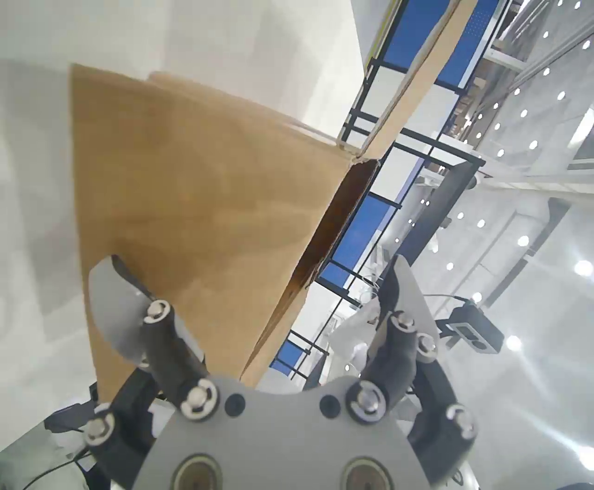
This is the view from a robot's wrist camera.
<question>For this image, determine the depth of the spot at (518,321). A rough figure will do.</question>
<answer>~3.4 metres</answer>
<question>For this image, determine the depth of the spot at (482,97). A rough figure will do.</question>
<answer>~3.7 metres</answer>
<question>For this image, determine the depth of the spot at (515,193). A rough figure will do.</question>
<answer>~4.1 metres</answer>
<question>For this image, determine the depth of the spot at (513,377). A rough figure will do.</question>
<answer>~3.2 metres</answer>
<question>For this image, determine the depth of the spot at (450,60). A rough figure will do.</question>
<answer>~2.2 metres</answer>
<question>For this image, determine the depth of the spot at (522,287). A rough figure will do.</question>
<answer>~3.5 metres</answer>
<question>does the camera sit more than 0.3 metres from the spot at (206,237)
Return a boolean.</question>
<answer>false</answer>
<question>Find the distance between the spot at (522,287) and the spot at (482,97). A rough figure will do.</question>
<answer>~3.5 metres</answer>
